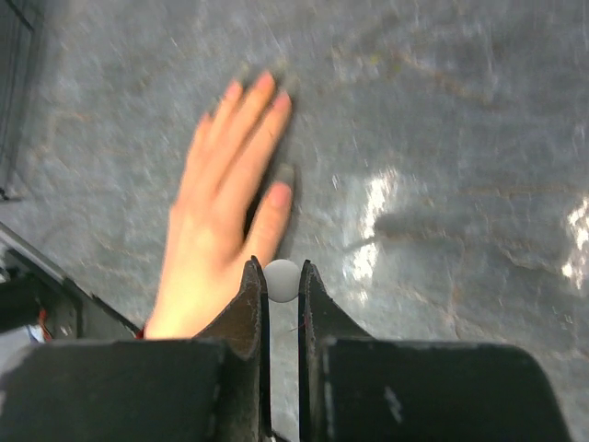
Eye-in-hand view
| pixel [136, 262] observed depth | 32.8 centimetres |
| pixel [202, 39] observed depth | 24.2 centimetres |
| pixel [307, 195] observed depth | 21.4 centimetres |
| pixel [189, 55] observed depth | 25.1 centimetres |
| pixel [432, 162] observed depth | 17.2 centimetres |
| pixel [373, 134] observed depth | 18.6 centimetres |
